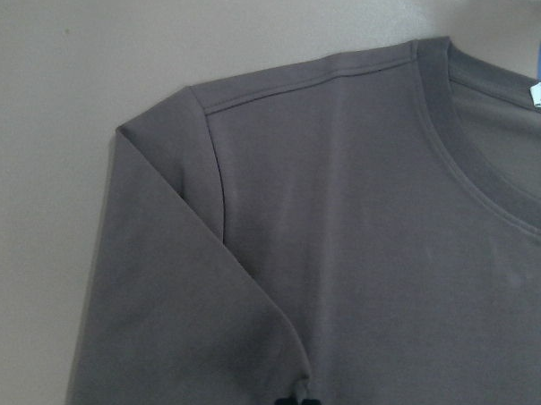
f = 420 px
Q1. In this picture, how far from the camera is point column 223, row 159? Round it.
A1. 22 centimetres

Q2. Is point column 350, row 325 located more distant from the camera compared to point column 516, row 20? Yes or no?
A2. no

Q3. Estimate the camera's range to point column 131, row 127. Round it.
A3. 21 centimetres

Q4. From this vantage point, how far off is point column 338, row 291? Round it.
A4. 21 centimetres

Q5. Work out how far point column 9, row 324 is from the camera's viewpoint. Round it.
A5. 19 centimetres

Q6. What distance is point column 482, row 235 from the camera at? Round it.
A6. 23 centimetres

